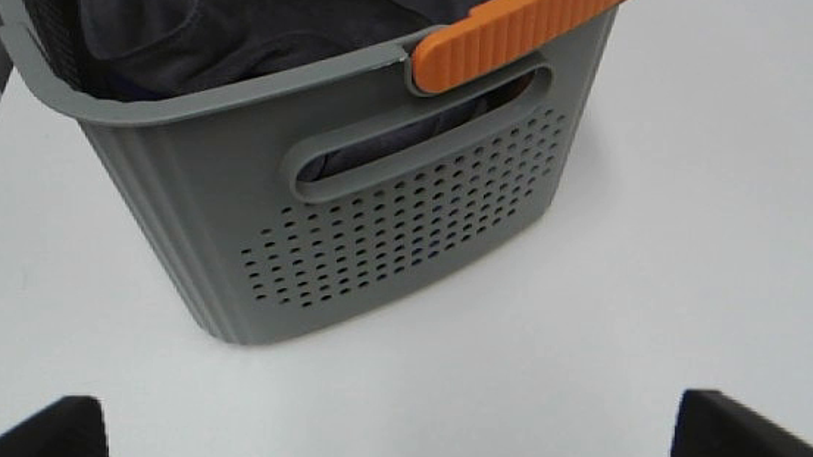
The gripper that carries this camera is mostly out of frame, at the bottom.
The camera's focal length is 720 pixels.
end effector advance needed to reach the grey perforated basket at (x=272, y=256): 20 centimeters
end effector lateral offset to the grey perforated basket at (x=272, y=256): 5 centimeters left
